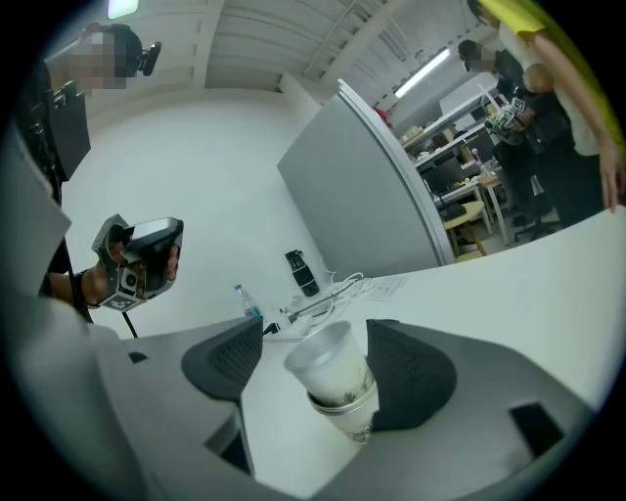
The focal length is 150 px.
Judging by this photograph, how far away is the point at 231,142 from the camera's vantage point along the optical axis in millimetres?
783

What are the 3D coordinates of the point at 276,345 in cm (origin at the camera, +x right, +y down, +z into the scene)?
(-12.1, 31.8, 42.5)

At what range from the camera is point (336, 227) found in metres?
0.664

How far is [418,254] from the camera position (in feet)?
1.566

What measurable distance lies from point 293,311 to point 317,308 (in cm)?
8.9

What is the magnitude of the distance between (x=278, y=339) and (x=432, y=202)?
0.663 meters

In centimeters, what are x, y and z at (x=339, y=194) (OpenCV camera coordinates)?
(11.2, -23.0, 59.5)

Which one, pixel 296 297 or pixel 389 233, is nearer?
pixel 389 233

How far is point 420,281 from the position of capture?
1.198 feet

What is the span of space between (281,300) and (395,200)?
0.673 m

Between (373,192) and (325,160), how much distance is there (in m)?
0.249

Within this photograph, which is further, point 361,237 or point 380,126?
point 361,237

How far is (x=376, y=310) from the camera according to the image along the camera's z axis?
0.361 meters

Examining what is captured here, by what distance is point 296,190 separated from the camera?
733 mm

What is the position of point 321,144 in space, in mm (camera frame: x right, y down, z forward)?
(34, -448, 556)

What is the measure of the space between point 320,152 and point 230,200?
517mm

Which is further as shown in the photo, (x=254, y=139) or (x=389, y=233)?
(x=254, y=139)

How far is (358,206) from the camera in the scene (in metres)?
0.565

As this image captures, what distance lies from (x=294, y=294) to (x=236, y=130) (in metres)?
1.182

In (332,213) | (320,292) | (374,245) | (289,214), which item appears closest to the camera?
(374,245)

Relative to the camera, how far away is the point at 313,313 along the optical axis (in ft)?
1.628

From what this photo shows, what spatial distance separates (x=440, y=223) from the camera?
1.253 feet

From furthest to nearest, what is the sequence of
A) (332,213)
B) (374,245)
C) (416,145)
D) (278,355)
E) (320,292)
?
(416,145) → (320,292) → (332,213) → (374,245) → (278,355)
